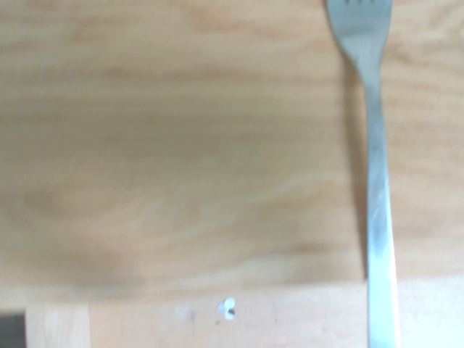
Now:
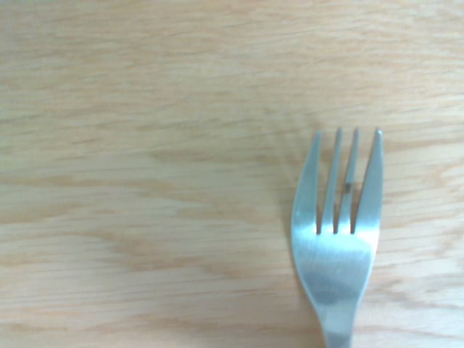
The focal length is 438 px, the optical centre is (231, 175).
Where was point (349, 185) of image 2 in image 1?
out of view
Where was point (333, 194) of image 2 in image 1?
out of view
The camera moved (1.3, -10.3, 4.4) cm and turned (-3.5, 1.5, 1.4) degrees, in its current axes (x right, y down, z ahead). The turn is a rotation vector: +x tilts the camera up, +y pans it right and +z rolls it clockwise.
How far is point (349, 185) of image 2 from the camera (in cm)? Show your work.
In image 1: out of view, so can't triangulate
Depth by eye ≈ 14.4 cm
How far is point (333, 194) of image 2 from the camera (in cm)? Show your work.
In image 1: out of view, so can't triangulate
Depth by eye ≈ 14.4 cm
